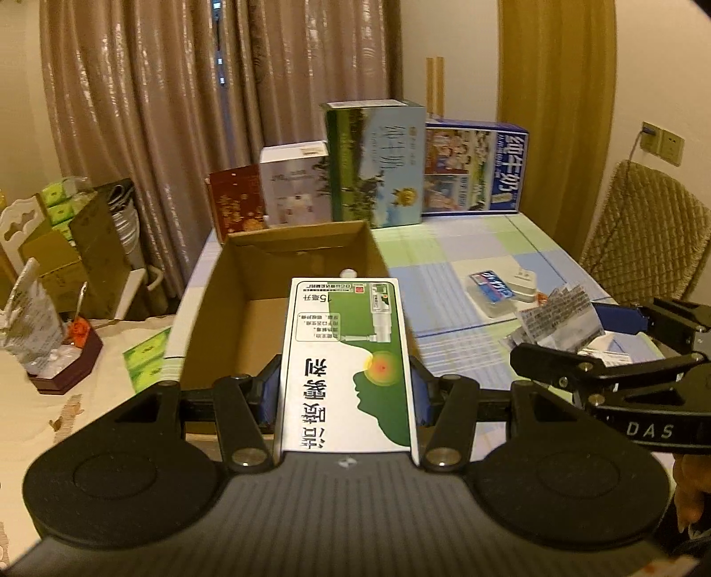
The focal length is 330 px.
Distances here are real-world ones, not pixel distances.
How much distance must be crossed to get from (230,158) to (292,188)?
989 millimetres

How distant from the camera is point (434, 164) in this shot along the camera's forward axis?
0.705 m

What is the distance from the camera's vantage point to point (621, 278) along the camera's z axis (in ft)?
2.610

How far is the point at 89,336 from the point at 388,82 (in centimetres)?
159.0

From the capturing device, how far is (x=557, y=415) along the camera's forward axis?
0.233 feet

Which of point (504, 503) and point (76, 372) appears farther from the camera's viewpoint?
point (76, 372)

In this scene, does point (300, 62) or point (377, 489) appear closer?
point (377, 489)

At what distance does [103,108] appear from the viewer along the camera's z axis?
1.153 metres

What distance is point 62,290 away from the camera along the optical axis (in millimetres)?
828

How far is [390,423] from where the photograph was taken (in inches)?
3.95

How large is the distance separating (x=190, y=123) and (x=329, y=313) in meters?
1.595

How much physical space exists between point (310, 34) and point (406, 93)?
522 millimetres

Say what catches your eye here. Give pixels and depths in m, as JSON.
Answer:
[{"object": "green-and-white medicine box", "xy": [347, 364], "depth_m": 0.117}, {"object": "cardboard box", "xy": [302, 262], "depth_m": 0.514}]

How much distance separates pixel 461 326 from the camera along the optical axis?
19.08 inches

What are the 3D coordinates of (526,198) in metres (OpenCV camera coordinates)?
(0.545, -0.253, 0.882)

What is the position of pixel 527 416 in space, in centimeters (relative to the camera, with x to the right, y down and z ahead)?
(4.5, 3.4, 6.9)

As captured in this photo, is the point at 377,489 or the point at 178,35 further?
the point at 178,35

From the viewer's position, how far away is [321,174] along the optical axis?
64.1 centimetres
